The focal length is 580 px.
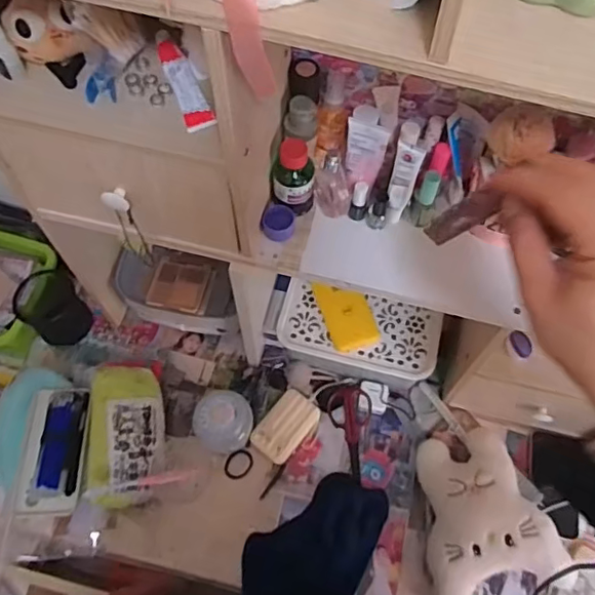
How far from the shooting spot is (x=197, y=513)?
80.0 cm

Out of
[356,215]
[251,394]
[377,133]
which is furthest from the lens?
[251,394]

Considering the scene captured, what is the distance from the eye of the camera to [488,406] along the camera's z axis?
816mm

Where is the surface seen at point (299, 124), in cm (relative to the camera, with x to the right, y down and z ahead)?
(0.2, -17.4, 57.1)

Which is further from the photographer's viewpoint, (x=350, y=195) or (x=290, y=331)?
(x=290, y=331)

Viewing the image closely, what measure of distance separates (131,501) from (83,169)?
424 millimetres

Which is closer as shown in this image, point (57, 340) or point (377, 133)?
point (377, 133)

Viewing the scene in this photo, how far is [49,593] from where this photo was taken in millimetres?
1222

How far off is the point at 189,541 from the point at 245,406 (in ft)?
0.60

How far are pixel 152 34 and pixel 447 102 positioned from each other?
292 mm

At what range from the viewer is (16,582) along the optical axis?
1207 millimetres

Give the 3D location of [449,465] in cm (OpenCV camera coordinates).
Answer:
(20.0, 21.8, 76.8)

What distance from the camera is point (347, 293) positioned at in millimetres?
818

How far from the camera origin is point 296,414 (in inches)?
32.83

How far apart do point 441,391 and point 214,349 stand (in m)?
0.34

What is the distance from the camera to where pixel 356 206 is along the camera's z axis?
612 millimetres

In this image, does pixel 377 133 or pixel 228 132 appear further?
pixel 377 133

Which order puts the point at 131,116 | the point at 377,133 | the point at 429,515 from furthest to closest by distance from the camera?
the point at 429,515 > the point at 377,133 > the point at 131,116

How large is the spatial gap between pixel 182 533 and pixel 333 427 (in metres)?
0.24

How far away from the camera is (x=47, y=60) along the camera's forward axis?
496mm

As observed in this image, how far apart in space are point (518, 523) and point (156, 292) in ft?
1.80

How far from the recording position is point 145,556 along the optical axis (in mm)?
781

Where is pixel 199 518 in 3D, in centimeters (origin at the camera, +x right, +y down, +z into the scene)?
(-12.8, 29.0, 79.9)
